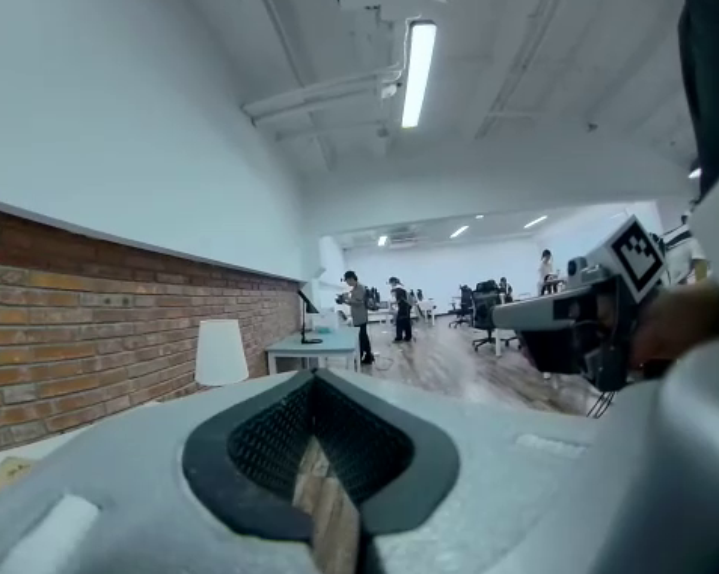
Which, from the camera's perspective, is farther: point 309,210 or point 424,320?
point 424,320

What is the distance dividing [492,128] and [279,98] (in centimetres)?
350.3

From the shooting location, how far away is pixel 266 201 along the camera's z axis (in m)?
1.814

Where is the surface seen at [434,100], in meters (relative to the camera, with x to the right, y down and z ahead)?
(1.043, -2.288, 2.297)

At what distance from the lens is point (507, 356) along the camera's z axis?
3.219 metres

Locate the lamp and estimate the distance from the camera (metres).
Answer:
[219,350], 0.551 metres

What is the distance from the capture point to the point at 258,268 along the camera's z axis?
1.617 metres

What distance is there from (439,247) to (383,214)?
11.260 ft

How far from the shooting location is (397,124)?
2.154 metres

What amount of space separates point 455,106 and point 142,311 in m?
3.755

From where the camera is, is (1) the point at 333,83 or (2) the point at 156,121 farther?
(1) the point at 333,83

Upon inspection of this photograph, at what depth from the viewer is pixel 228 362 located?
558 millimetres

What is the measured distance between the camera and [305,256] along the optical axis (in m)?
3.062

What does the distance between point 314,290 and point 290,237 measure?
92.4 cm

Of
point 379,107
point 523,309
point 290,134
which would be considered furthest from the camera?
point 290,134

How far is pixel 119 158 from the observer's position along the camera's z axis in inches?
17.76

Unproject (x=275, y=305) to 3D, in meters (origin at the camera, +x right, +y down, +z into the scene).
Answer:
(-0.851, 0.197, 2.209)

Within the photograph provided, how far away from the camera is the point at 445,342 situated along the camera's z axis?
462.1 cm
